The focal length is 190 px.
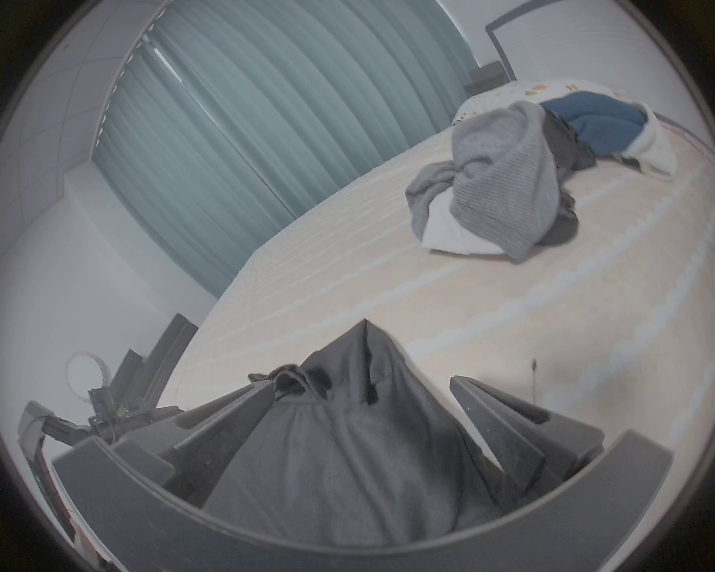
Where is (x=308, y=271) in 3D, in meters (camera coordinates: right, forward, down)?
(-0.111, 0.438, -0.033)

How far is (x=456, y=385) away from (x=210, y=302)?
8.750 ft

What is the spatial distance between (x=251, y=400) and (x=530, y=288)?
21.0 cm

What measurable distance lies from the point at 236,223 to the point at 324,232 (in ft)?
4.13

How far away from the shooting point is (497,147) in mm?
139

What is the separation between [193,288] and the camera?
185.1 centimetres

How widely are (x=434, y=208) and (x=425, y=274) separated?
0.09 metres

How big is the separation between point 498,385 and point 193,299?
2.64 m

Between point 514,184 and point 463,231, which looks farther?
point 463,231

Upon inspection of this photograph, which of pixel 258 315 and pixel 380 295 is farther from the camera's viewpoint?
pixel 258 315

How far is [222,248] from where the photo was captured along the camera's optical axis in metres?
1.58

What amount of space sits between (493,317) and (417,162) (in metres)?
0.68

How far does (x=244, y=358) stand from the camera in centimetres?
33.5

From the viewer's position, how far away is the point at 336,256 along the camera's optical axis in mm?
402

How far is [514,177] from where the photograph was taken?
0.12 m

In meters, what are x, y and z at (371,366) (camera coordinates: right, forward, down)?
(0.013, 0.158, 0.069)

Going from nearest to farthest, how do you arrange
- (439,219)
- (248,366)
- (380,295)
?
(439,219), (380,295), (248,366)

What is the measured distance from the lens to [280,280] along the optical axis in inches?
20.47

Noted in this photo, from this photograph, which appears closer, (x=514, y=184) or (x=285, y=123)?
(x=514, y=184)

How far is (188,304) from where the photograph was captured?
177.5cm

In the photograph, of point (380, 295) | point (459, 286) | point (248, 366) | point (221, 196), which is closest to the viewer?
point (459, 286)

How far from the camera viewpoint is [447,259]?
0.701 ft

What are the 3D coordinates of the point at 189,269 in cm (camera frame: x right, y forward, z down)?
(-188.0, 173.9, -19.1)
